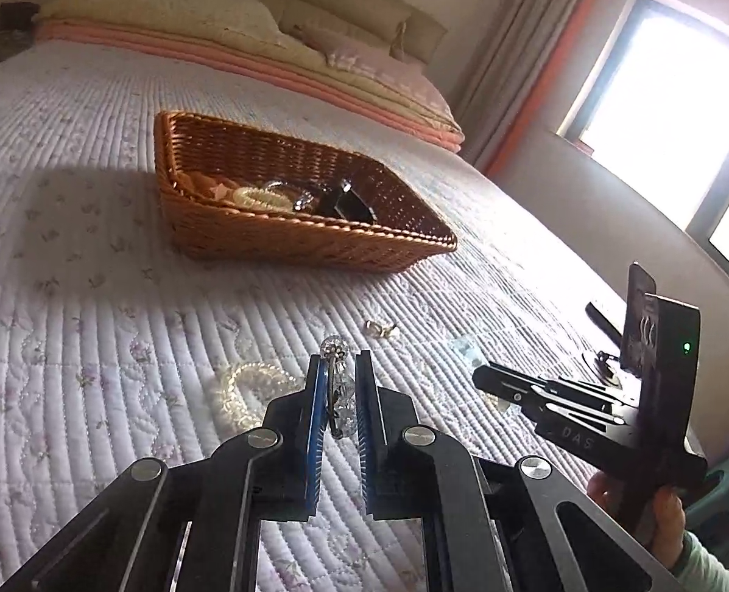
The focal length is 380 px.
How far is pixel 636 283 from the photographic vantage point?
45.0 centimetres

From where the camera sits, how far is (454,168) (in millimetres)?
1245

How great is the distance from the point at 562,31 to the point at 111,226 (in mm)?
2426

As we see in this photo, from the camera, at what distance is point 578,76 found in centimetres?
163.8

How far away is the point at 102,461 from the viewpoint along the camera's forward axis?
0.410 feet

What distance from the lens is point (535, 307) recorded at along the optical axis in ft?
1.751

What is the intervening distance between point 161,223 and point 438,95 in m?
1.570

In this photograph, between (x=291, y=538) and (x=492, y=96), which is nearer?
(x=291, y=538)

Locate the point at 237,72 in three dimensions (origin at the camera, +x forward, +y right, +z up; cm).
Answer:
(95.2, -38.2, 68.3)

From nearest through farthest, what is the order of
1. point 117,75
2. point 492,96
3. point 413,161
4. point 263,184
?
point 263,184 → point 117,75 → point 413,161 → point 492,96

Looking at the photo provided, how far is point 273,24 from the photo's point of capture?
1.023m

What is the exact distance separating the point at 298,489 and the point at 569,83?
2387mm

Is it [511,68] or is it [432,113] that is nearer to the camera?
[432,113]

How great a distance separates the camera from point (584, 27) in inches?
59.79

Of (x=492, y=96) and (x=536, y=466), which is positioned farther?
(x=492, y=96)

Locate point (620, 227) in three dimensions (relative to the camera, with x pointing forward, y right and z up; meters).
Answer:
(1.541, 1.294, 0.317)

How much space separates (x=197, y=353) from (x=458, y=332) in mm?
250

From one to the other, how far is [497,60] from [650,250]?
150.0 centimetres

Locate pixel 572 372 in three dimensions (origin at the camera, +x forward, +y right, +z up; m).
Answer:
(0.424, 0.269, -0.101)

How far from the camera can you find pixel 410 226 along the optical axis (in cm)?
41.4

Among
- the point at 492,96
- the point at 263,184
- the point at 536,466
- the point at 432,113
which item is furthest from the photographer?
the point at 492,96

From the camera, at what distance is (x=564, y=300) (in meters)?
0.648

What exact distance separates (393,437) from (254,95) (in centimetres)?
91.8
